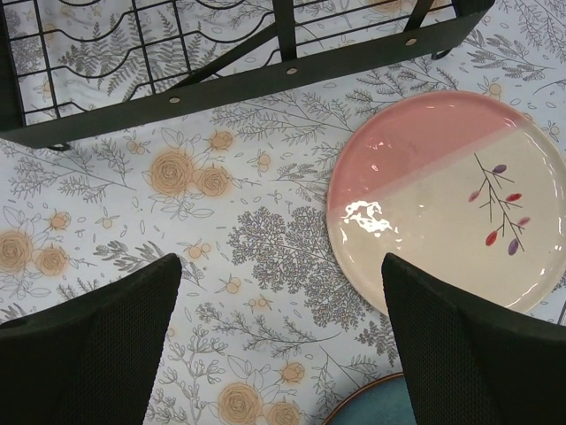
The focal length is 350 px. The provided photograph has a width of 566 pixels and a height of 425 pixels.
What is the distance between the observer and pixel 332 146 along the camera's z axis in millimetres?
319

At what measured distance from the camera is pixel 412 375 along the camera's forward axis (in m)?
0.112

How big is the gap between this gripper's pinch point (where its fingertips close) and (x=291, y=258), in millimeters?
166

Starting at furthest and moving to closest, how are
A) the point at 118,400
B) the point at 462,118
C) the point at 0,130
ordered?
the point at 462,118
the point at 0,130
the point at 118,400

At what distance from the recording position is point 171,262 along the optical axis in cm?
13.6

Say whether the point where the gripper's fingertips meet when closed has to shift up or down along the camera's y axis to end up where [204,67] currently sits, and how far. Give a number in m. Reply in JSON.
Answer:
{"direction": "up", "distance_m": 0.126}

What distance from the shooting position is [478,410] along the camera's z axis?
2.95 inches

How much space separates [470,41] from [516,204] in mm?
155

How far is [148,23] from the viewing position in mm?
338

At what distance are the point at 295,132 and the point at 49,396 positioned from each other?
28.5 centimetres

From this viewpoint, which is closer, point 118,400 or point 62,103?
point 118,400

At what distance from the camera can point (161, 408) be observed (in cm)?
31.1

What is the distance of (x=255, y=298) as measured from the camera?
31.3 centimetres

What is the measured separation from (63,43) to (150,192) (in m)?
0.177

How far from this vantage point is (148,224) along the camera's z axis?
0.324 meters

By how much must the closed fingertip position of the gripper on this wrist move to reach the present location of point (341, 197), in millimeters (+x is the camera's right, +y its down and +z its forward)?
(53, -36, 157)

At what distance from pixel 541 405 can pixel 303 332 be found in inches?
10.26

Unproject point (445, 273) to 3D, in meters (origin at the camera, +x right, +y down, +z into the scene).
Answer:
(0.140, 0.049, 0.299)

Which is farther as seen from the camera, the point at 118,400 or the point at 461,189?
the point at 461,189

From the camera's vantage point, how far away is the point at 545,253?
0.293m

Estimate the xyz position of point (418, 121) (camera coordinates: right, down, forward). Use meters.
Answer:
(0.121, -0.084, 0.309)

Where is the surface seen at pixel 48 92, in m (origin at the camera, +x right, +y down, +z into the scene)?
(-0.232, -0.122, 0.339)

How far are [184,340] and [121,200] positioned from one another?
143 mm

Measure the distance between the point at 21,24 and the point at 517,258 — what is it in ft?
1.701

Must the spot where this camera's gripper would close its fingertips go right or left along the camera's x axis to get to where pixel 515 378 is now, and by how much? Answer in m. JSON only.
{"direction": "right", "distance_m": 0.043}

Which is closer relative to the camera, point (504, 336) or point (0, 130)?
point (504, 336)

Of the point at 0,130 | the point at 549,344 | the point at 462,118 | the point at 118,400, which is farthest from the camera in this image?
the point at 462,118
